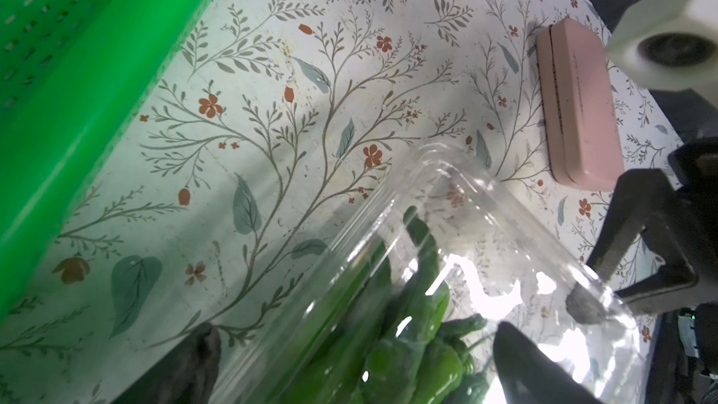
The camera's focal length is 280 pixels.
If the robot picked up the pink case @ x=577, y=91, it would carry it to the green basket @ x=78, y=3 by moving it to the left in the frame.
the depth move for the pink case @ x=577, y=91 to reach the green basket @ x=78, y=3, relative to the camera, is closer
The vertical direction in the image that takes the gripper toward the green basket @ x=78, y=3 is up.
